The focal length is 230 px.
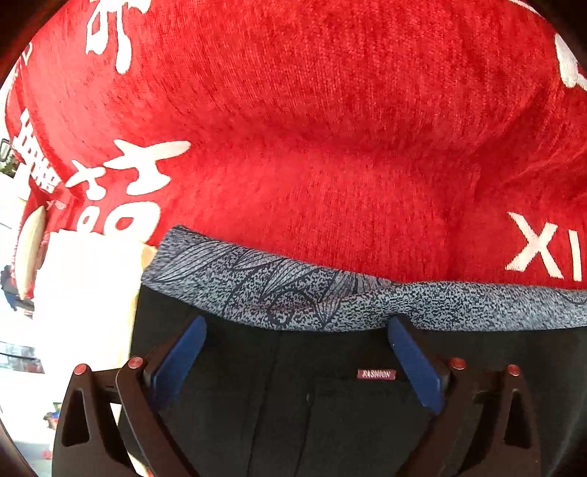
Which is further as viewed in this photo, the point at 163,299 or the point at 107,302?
the point at 107,302

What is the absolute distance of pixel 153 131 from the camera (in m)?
0.17

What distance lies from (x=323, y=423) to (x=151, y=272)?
133 millimetres

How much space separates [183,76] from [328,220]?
0.15 meters

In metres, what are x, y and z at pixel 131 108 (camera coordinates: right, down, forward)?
(-0.154, -0.134, 0.140)

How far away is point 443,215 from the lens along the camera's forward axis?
14.1 cm

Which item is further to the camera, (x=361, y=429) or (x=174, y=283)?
(x=174, y=283)

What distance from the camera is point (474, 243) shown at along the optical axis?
5.19 inches

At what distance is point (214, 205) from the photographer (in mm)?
181

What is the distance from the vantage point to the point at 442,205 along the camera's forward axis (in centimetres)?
14.1

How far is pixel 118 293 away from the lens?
16.7 cm

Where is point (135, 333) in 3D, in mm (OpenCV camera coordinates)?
(-106, 55, 115)

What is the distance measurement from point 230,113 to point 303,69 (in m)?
0.07

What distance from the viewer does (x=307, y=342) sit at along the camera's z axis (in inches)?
4.31

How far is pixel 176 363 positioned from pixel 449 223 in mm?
187

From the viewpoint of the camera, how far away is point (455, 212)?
0.454 feet

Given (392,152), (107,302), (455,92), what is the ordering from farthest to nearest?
(107,302) → (392,152) → (455,92)

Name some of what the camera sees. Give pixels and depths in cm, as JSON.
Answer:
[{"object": "pants", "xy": [330, 422], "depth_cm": 8.9}]
